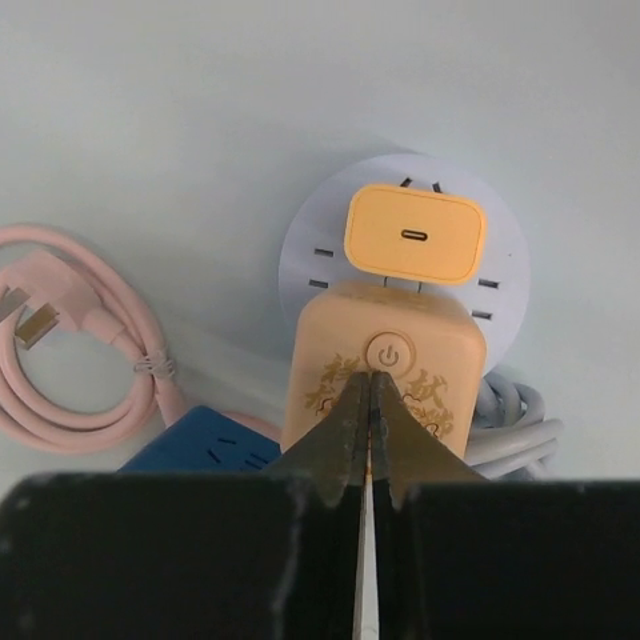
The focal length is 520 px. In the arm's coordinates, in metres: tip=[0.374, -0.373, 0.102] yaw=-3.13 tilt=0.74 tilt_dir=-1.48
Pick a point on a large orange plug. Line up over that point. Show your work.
Large orange plug: at (387, 350)
Going straight down, the gripper lands at: (381, 325)
Offset right in the image ≈ 0.006 m
Offset up in the image ≈ 0.008 m (measured in the arm's xy plane; from this camera angle, the point appears below the landing spot)
Image right, in the arm's axes = (cos(yaw), sin(yaw)) = (cos(-3.13), sin(-3.13)) = (-1.000, -0.012)
Image up, in the arm's axes = (-sin(yaw), cos(yaw)) = (0.012, -1.000)
Move = offset right × image right + offset up × image up = 0.006 × (-1.000, -0.012) + 0.008 × (0.012, -1.000) = (-0.006, -0.008) m
Target = tip + move = (0.374, -0.373) + (-0.006, -0.008) = (0.368, -0.381) m
Length of the move = √((-0.006)² + (-0.008)²) = 0.010 m
Lined up before moving (within 0.02 m)? 0.010 < 0.02, so yes
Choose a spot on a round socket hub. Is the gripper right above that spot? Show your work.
Round socket hub: at (504, 227)
Going straight down, the gripper lands at: (381, 325)
Offset right in the image ≈ 0.049 m
Offset up in the image ≈ 0.042 m
Image right, in the arm's axes = (cos(yaw), sin(yaw)) = (cos(-3.13), sin(-3.13)) = (-1.000, -0.012)
Image up, in the arm's axes = (-sin(yaw), cos(yaw)) = (0.012, -1.000)
Move = offset right × image right + offset up × image up = 0.049 × (-1.000, -0.012) + 0.042 × (0.012, -1.000) = (-0.048, -0.043) m
Target = tip + move = (0.374, -0.373) + (-0.048, -0.043) = (0.326, -0.416) m
Length of the move = √((-0.048)² + (-0.043)²) = 0.064 m
Lined up (within 0.02 m)? 0.064 ≥ 0.02, so no
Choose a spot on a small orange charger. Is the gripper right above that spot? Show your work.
Small orange charger: at (418, 232)
Going straight down, the gripper lands at: (381, 325)
Offset right in the image ≈ 0.015 m
Offset up in the image ≈ 0.041 m
Image right, in the arm's axes = (cos(yaw), sin(yaw)) = (cos(-3.13), sin(-3.13)) = (-1.000, -0.012)
Image up, in the arm's axes = (-sin(yaw), cos(yaw)) = (0.012, -1.000)
Move = offset right × image right + offset up × image up = 0.015 × (-1.000, -0.012) + 0.041 × (0.012, -1.000) = (-0.015, -0.041) m
Target = tip + move = (0.374, -0.373) + (-0.015, -0.041) = (0.359, -0.414) m
Length of the move = √((-0.015)² + (-0.041)²) = 0.044 m
Lined up (within 0.02 m)? 0.044 ≥ 0.02, so no
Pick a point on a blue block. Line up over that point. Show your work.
Blue block: at (206, 451)
Going straight down, the gripper lands at: (381, 325)
Offset right in the image ≈ -0.061 m
Offset up in the image ≈ -0.038 m
Image right, in the arm's axes = (cos(yaw), sin(yaw)) = (cos(-3.13), sin(-3.13)) = (-1.000, -0.012)
Image up, in the arm's axes = (-sin(yaw), cos(yaw)) = (0.012, -1.000)
Move = offset right × image right + offset up × image up = -0.061 × (-1.000, -0.012) + (-0.038) × (0.012, -1.000) = (0.061, 0.039) m
Target = tip + move = (0.374, -0.373) + (0.061, 0.039) = (0.435, -0.334) m
Length of the move = √(0.061² + 0.039²) = 0.072 m
Lined up before moving (within 0.02 m)? 0.072 ≥ 0.02, so no
